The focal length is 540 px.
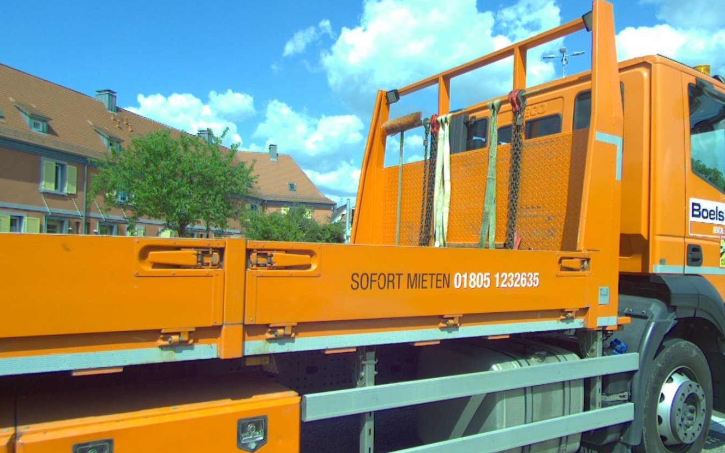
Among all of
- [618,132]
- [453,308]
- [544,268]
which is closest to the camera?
[453,308]

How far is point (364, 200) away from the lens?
5280 mm

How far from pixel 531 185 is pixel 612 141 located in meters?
0.59

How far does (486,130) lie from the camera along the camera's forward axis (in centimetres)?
414

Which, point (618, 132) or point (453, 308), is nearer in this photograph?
point (453, 308)

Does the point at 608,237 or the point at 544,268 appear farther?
the point at 608,237

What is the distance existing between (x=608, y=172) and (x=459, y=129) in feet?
6.59

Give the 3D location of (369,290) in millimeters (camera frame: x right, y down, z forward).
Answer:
(30, 260, 2249)

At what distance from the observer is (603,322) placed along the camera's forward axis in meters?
3.32

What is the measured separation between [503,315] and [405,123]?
2583 mm

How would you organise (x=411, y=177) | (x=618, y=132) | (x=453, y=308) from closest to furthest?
(x=453, y=308) → (x=618, y=132) → (x=411, y=177)

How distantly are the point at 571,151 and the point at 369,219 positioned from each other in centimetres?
217

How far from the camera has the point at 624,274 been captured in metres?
4.06

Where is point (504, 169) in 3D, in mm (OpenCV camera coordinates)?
(1030, -394, 3998)

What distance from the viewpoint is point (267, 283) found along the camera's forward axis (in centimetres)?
194

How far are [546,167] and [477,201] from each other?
2.09 ft

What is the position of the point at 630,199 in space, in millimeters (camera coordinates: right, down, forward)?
(1845, -173, 3811)

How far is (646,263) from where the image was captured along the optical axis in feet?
12.4

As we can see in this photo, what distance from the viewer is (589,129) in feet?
10.6

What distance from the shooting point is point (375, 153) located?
5284 millimetres

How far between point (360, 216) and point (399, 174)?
560 mm

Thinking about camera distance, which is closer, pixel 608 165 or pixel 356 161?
pixel 608 165

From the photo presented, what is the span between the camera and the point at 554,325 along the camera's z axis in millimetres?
3030
